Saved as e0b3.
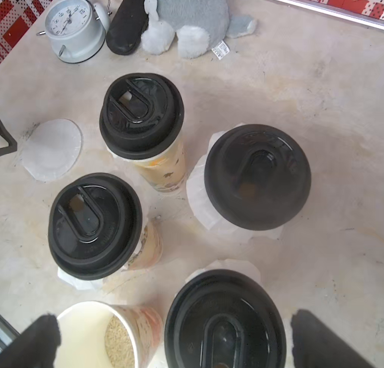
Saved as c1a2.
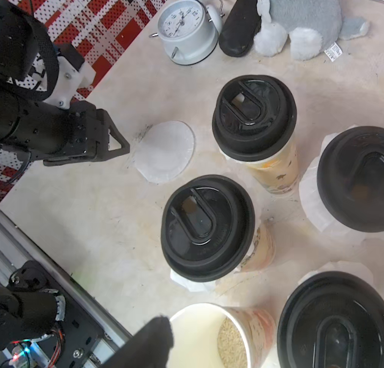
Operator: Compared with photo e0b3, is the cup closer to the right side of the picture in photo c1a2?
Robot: yes
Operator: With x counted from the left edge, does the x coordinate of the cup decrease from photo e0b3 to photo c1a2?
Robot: no
